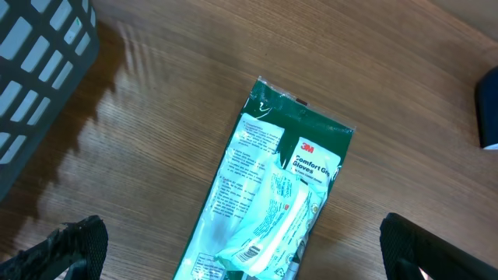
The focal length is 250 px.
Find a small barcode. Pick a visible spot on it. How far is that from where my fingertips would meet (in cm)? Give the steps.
Where the fingertips would meet: at (246, 229), depth ≈ 9.5 cm
Small barcode: at (251, 253), depth ≈ 23.9 cm
Forward = object depth - fingertip depth = 23.9 - 9.5 = 14.4 cm
Right of the fingertips ≈ 0.3 cm
Down from the fingertips ≈ 7.3 cm
Total distance = √(forward² + right² + down²) = √(14.4² + 0.3² + 7.3²) = 16.1 cm
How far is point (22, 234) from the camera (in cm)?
24.3
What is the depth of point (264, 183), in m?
0.258
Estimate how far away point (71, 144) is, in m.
0.262
